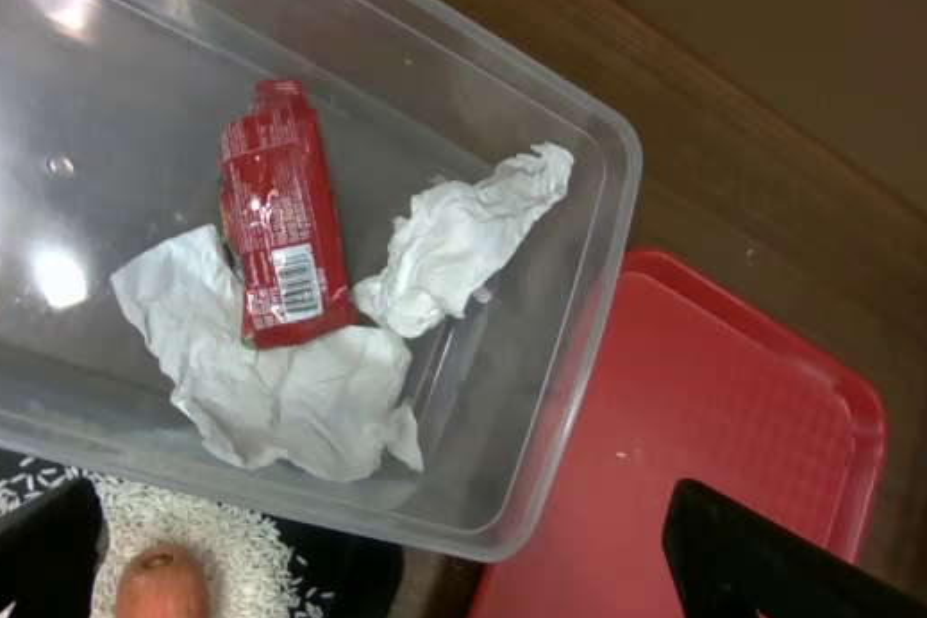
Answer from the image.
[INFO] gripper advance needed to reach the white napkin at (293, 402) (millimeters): 144
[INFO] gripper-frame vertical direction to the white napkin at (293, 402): down
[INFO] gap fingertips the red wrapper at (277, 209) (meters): 0.178
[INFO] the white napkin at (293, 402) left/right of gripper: left
